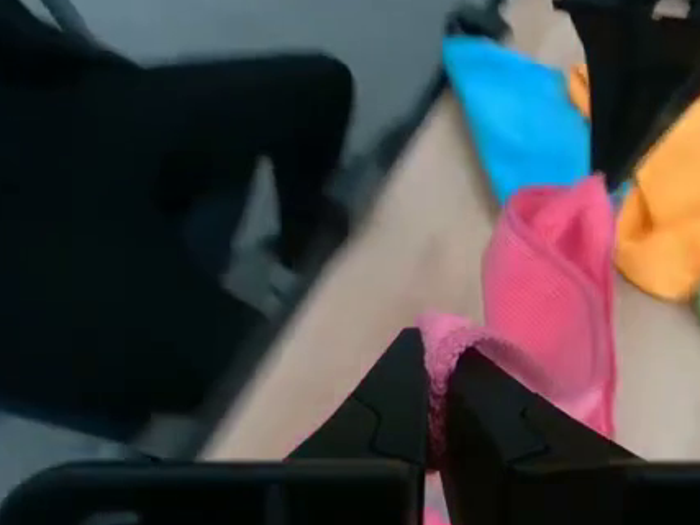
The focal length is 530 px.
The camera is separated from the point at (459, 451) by 7.9 centimeters.
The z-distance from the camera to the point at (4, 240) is 63.3 centimeters.
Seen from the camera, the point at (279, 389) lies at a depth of 38.3 centimeters.
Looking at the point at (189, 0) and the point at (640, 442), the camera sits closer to the point at (640, 442).
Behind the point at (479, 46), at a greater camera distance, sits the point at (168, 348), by 15.7 centimeters.
